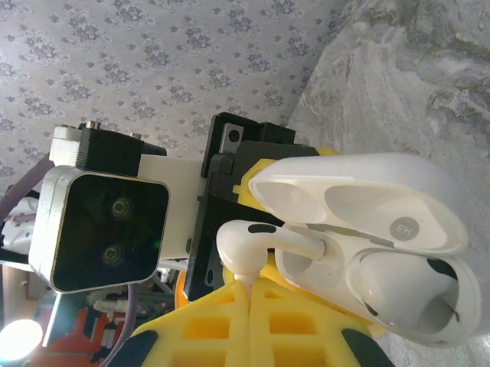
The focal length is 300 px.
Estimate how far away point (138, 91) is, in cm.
60.5
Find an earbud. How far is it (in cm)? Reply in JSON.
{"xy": [403, 288], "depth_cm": 7.1}
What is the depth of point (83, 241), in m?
0.105
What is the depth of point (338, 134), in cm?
46.5
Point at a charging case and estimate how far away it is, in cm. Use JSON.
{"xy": [392, 202], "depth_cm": 6.9}
